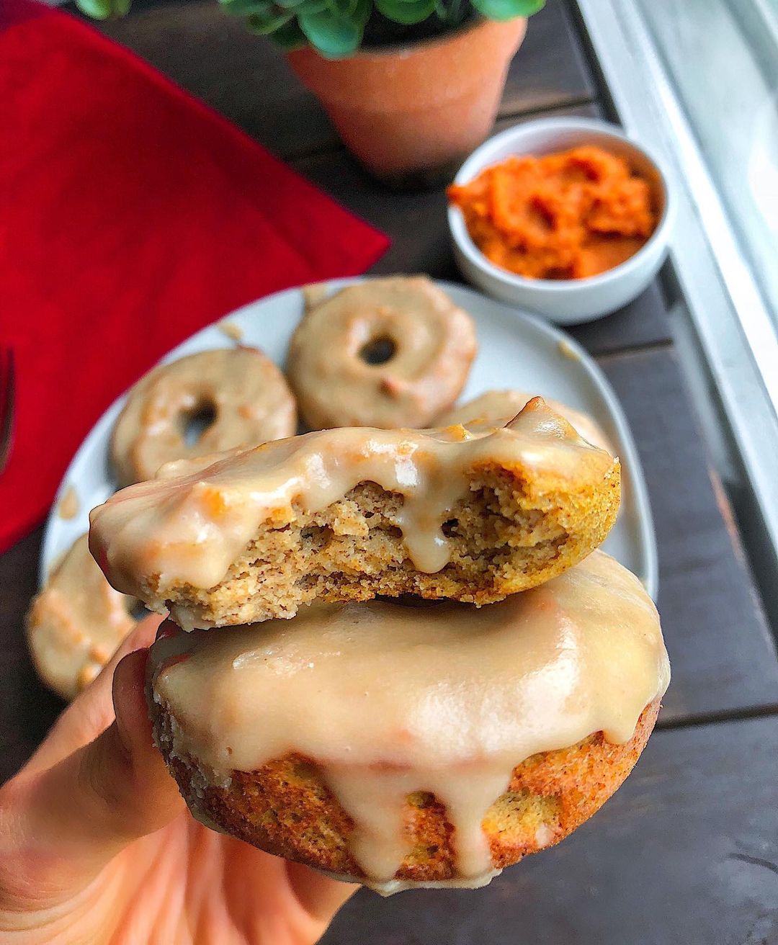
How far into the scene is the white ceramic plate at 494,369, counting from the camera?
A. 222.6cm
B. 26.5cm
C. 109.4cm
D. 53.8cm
D
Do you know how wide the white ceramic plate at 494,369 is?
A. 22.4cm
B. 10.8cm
A
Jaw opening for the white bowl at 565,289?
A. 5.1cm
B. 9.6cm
B
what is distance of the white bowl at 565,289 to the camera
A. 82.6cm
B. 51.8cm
B
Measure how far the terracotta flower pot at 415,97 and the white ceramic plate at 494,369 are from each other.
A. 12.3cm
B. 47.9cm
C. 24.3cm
A
